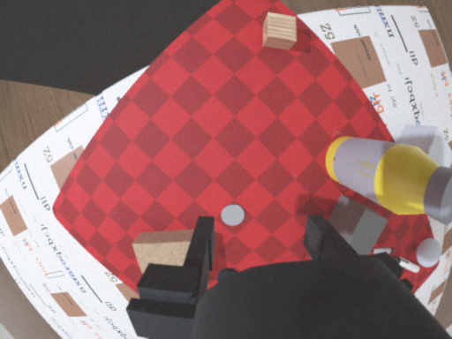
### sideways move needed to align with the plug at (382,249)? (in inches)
right: 6.9in

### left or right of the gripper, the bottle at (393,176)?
right

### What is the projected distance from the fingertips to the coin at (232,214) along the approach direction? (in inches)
approx. 3.4in

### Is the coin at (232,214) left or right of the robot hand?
left

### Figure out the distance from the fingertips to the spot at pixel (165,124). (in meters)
approx. 0.125m

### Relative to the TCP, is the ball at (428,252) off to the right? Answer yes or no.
yes

